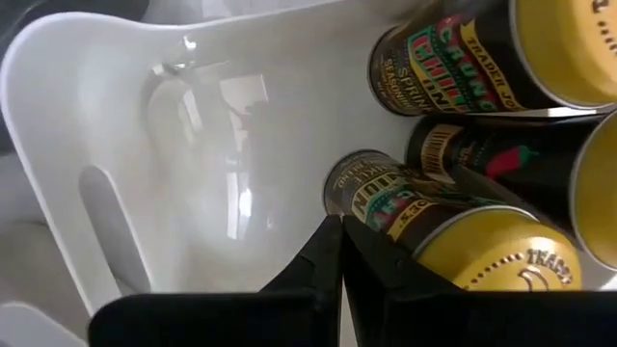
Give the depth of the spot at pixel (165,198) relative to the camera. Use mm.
Estimated at 159 millimetres.
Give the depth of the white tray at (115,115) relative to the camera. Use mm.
Estimated at 123 millimetres.
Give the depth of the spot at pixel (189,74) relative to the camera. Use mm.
Estimated at 155 millimetres.
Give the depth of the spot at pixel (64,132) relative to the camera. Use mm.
Estimated at 94 millimetres.
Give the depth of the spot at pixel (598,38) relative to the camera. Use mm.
Estimated at 67 millimetres.
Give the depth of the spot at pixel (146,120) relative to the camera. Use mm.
Estimated at 154 millimetres.
